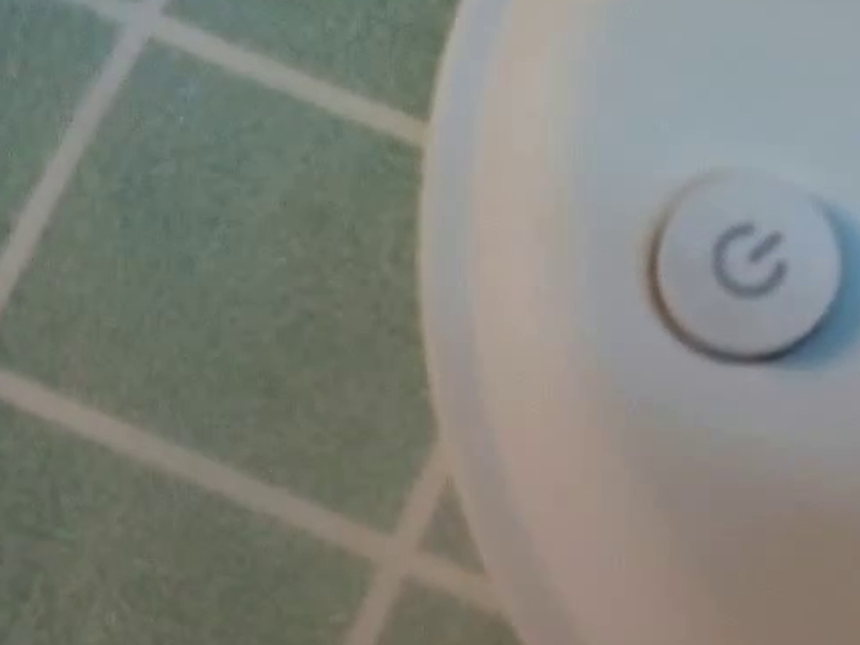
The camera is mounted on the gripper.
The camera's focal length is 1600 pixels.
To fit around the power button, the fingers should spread 1.5 centimeters.
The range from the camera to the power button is 12.7 centimeters.
